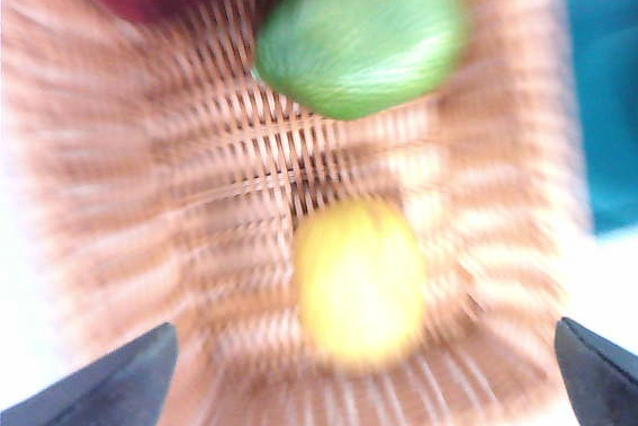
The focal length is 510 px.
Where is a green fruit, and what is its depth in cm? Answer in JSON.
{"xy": [366, 36], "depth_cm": 20.7}
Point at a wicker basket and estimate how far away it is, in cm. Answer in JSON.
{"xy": [173, 174], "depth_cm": 25.1}
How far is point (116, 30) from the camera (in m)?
0.24
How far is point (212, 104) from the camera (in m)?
0.25
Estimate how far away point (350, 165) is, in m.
0.26
